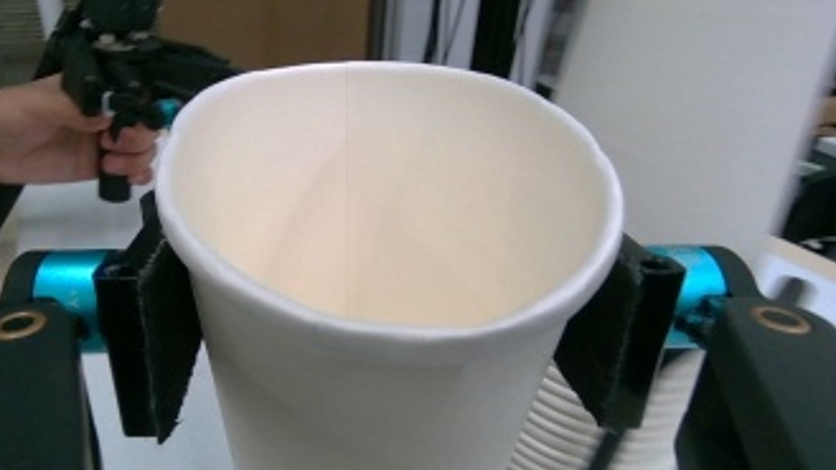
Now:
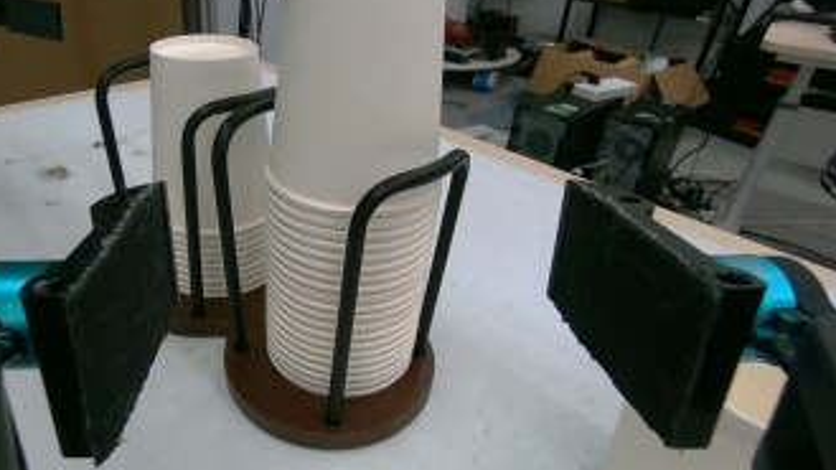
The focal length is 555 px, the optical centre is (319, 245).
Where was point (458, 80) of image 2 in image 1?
hidden
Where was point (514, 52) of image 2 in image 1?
hidden
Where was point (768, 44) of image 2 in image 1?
out of view
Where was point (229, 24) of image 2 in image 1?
[411, 51]
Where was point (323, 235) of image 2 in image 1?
hidden
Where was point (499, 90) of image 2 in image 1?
hidden
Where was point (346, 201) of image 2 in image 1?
hidden
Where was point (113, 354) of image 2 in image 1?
on the gripper
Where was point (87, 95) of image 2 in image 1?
hidden
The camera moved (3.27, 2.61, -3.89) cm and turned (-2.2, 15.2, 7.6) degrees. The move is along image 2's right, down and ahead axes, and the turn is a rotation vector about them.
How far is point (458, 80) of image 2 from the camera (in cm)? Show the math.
Match in image 1: hidden, so can't triangulate
Depth ≈ 307.9 cm
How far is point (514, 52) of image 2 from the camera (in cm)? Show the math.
Match in image 1: hidden, so can't triangulate
Depth ≈ 318.2 cm
